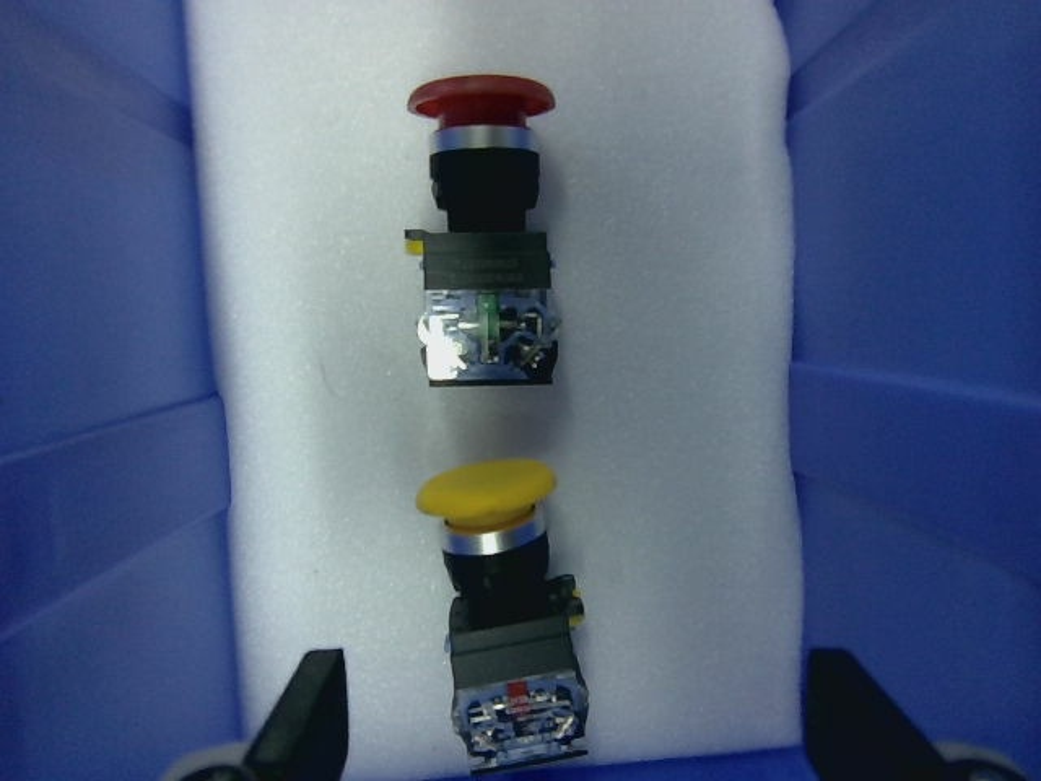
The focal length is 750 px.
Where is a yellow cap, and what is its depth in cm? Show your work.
Pixel: (482, 497)
Opposite edges: (417, 507), (555, 486)
Size in the image = √((555 - 417)² + (507 - 486)²) = 140 px
Real size ≈ 3.8 cm
Depth = focal length · real size / size in the image = 750 · 3.8 / 140 = 20.4 cm
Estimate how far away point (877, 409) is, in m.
0.176
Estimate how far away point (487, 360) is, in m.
0.196
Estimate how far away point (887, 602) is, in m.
0.180
